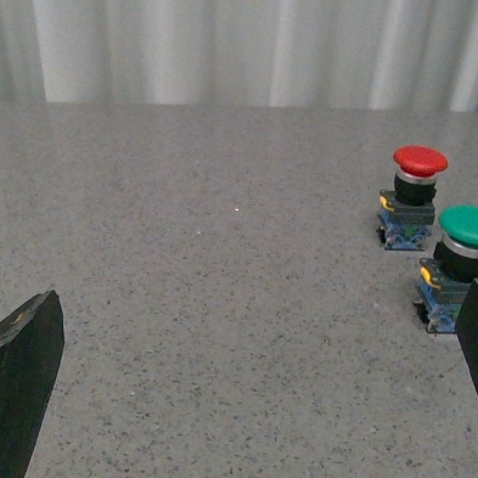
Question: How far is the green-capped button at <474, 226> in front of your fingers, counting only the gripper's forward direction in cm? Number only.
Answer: 14.9

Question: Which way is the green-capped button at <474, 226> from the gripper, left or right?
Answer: right

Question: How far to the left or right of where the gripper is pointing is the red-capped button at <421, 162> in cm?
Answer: right by 14.5

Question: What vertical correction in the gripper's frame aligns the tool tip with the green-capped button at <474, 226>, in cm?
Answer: down by 7.8

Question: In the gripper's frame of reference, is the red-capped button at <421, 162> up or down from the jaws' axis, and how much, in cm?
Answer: down by 8.1

